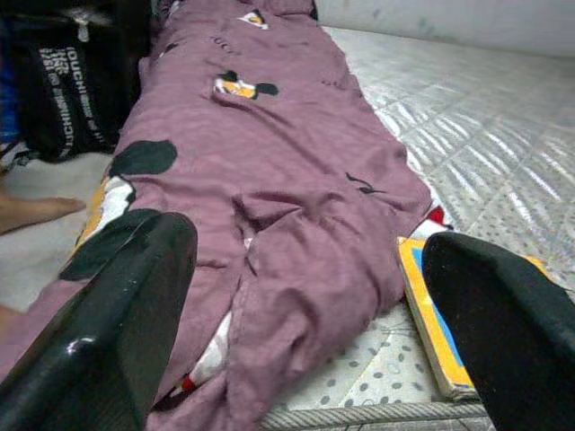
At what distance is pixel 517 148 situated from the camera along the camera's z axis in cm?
69.5

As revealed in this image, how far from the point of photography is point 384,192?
1.416 feet

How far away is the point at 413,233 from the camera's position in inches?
15.78

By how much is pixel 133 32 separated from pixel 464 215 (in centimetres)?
101.3

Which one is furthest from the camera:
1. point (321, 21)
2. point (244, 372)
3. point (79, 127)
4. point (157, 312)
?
point (321, 21)

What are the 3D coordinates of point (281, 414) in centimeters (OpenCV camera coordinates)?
(-0.5, 13.8, 24.7)

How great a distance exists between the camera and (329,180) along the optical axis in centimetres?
36.3

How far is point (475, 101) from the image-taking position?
2.903 feet

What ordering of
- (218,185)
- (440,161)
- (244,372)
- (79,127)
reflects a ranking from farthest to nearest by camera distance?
1. (79,127)
2. (440,161)
3. (218,185)
4. (244,372)

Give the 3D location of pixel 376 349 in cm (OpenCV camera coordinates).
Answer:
(7.3, 11.5, 30.3)

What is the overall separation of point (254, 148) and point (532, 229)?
0.392 m

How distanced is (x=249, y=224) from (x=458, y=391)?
0.732 ft

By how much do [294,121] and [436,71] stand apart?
2.224 feet

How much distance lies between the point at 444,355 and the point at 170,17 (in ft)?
3.588

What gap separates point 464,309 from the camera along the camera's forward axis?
3.21 inches

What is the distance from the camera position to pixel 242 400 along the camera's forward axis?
0.217 m

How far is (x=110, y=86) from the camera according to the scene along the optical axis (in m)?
1.047

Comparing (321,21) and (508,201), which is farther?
(321,21)

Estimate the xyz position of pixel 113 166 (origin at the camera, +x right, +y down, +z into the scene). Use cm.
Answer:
(-22.2, -5.7, 46.1)

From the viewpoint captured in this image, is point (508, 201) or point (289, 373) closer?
point (289, 373)

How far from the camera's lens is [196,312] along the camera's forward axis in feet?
0.791

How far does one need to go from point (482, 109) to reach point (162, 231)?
922mm

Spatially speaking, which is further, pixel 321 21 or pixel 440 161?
pixel 321 21
